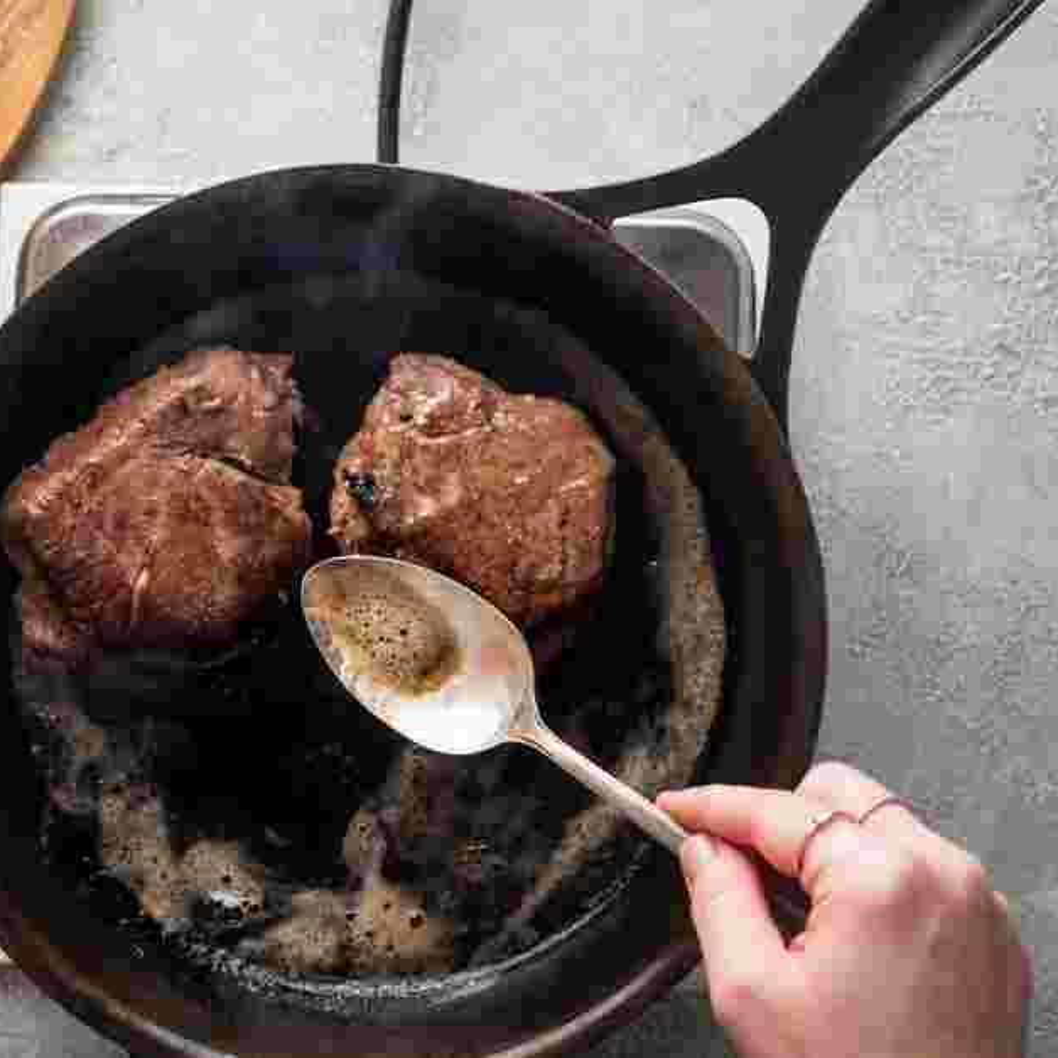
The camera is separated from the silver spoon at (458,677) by 69.4 centimeters.
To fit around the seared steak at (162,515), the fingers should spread 7.4 centimeters.
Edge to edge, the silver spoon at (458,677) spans 4.4 centimeters.
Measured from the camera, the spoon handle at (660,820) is 62.0 centimeters away.
